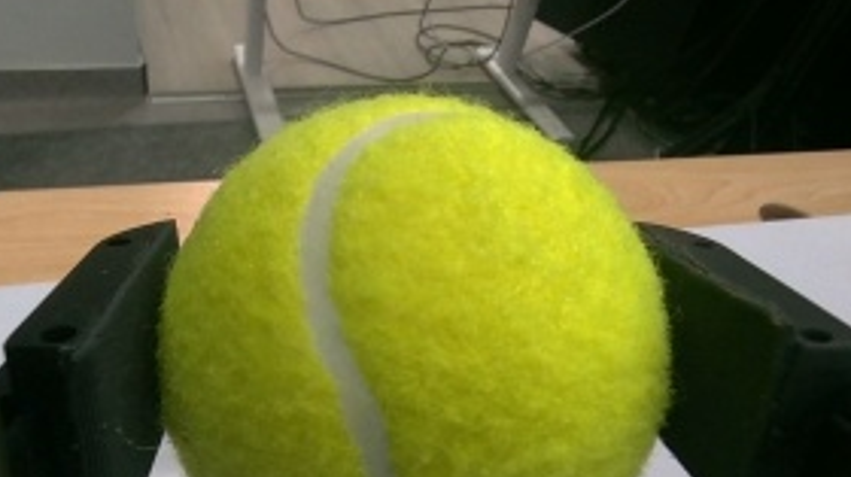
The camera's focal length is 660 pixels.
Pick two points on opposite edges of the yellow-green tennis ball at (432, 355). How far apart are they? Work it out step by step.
Real span ~ 6.6 cm
Opposite edges: (175, 274), (658, 428)
Span in the image = sqrt((658 - 175)**2 + (428 - 274)**2) = 507 px
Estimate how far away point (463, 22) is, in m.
2.409
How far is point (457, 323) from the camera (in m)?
0.071
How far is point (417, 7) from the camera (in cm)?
245.5
